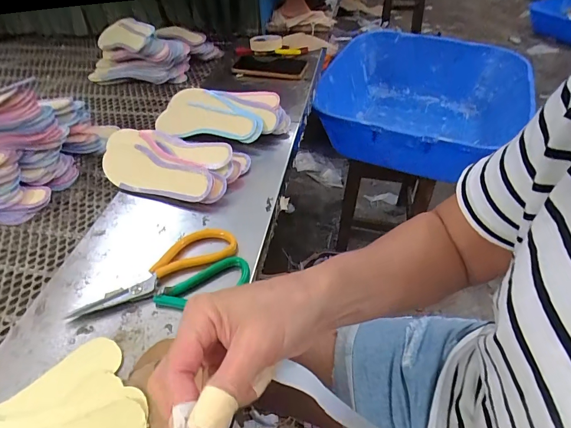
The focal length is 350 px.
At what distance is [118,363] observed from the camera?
33.7 cm

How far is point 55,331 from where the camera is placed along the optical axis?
367 millimetres

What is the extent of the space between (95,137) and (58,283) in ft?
1.020

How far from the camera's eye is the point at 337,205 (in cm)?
147.7

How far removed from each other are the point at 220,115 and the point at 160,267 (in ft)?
0.962

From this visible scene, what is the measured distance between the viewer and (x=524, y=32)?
6.564 ft

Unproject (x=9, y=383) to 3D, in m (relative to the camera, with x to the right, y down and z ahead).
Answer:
(-0.258, 0.159, 0.329)

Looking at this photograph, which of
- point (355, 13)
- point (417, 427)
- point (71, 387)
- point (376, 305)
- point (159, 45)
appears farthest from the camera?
point (355, 13)

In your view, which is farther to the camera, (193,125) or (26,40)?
(26,40)

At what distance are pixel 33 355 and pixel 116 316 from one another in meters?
0.082

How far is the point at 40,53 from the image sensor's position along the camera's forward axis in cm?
92.0

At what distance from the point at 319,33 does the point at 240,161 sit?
1.593 feet

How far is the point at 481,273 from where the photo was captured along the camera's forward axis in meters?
0.336

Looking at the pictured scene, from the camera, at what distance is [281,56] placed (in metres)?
0.761

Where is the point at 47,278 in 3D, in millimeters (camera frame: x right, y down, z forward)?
(-303, 82, 447)

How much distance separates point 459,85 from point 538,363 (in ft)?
3.541

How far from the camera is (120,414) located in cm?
29.9

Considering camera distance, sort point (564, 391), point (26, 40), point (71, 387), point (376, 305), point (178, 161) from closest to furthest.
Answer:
1. point (564, 391)
2. point (376, 305)
3. point (71, 387)
4. point (178, 161)
5. point (26, 40)

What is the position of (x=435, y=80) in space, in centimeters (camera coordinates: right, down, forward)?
(46.8, -41.7, 109.7)

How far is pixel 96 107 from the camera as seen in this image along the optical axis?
30.38 inches

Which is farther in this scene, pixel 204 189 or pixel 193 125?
pixel 193 125

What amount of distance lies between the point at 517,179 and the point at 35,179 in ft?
2.034
